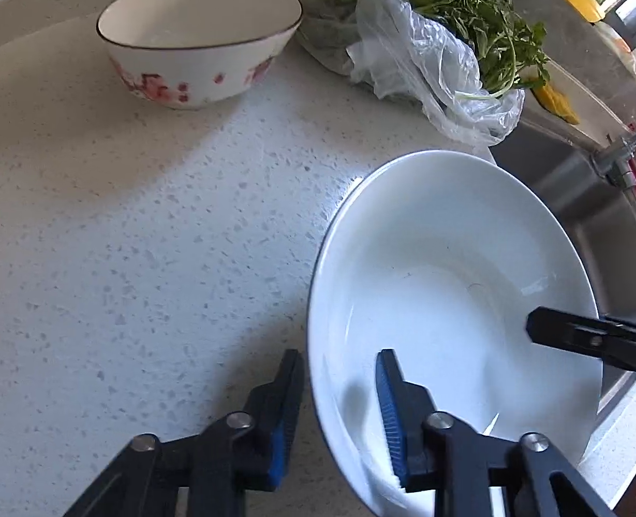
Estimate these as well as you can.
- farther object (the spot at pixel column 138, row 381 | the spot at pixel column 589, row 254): spot at pixel column 589, row 254
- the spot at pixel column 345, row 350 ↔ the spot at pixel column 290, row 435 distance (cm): 6
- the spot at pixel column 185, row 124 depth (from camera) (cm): 18
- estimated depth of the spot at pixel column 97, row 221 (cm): 14
